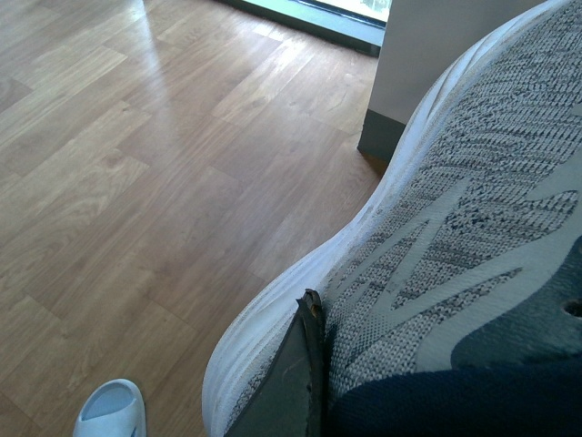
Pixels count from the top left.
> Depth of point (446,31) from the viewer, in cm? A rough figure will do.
About 14 cm from the camera.
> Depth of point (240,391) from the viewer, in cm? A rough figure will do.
About 9 cm from the camera.
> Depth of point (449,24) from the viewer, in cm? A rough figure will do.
About 13 cm from the camera.
